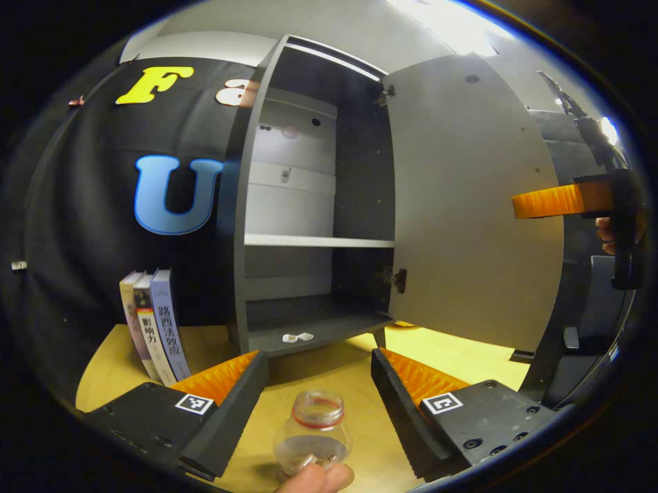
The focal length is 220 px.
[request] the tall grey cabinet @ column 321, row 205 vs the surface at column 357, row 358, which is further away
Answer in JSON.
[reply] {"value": "tall grey cabinet @ column 321, row 205"}
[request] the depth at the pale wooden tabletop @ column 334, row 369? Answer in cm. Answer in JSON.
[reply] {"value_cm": 46.0}
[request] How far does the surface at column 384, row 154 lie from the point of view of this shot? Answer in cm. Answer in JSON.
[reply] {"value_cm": 53.6}
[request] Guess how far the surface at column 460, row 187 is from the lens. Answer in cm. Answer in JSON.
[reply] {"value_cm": 36.5}
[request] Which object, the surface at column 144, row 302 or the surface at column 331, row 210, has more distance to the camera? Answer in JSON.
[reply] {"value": "surface at column 331, row 210"}
